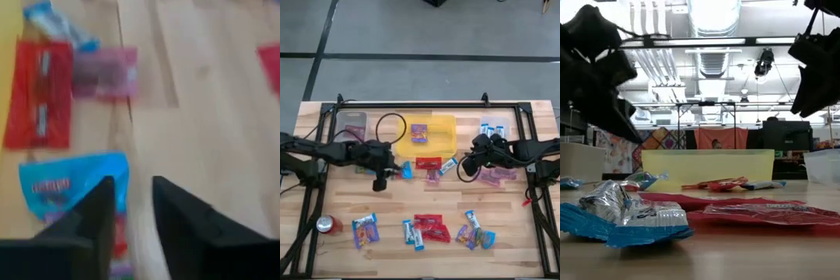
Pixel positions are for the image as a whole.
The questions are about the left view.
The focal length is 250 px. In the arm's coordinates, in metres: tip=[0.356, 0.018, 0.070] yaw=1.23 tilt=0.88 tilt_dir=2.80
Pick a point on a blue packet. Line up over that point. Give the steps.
Blue packet: at (74, 184)
Going straight down, the gripper lands at: (126, 224)
Error right in the picture ≈ -0.031 m
Error up in the picture ≈ 0.013 m
Picture right, in the arm's axes = (cos(yaw), sin(yaw)) = (cos(1.23), sin(1.23)) = (0.334, 0.942)
Picture up, in the arm's axes = (-sin(yaw), cos(yaw)) = (-0.942, 0.334)
Move = error right * picture right + error up * picture up = -0.031 * (0.334, 0.942) + 0.013 * (-0.942, 0.334) = (-0.023, -0.025) m
Goal = tip + move = (0.356, 0.018) + (-0.023, -0.025) = (0.333, -0.007) m
Length of the move = sqrt((-0.023)^2 + (-0.025)^2) = 0.034 m
Lined up to begin with (within 0.02 m)? 0.034 >= 0.02, so no
